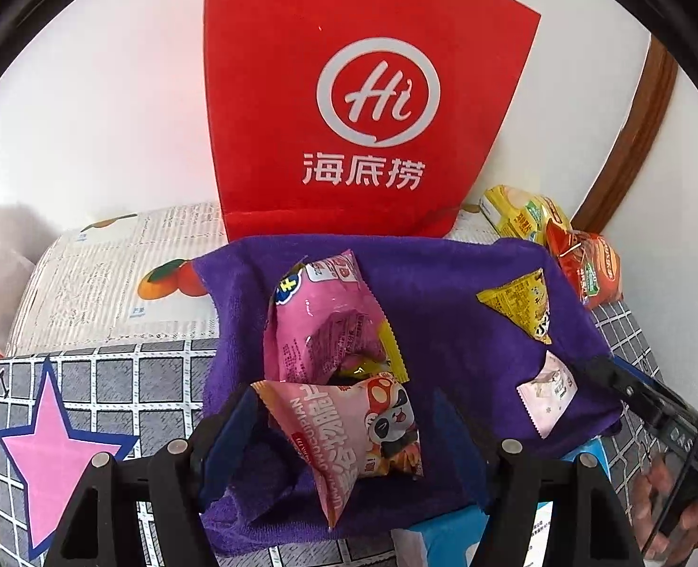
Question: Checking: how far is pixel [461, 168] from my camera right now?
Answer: 22.4 cm, roughly.

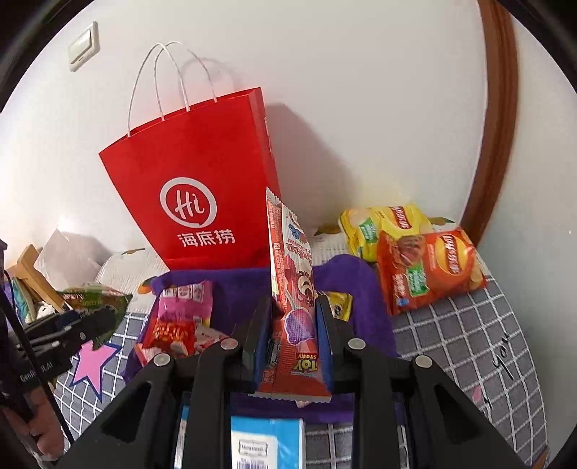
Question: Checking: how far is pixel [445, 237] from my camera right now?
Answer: 27.9 cm, roughly.

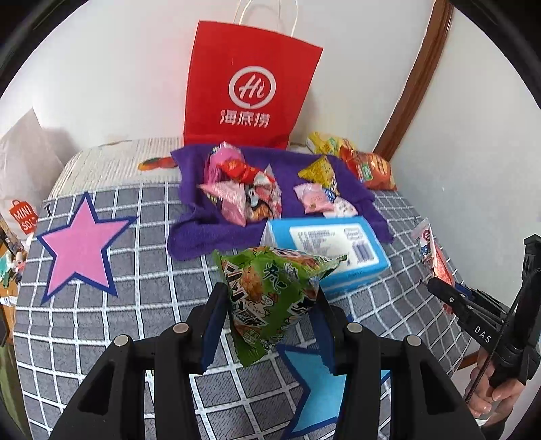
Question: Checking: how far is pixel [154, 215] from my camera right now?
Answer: 26.2 cm, roughly.

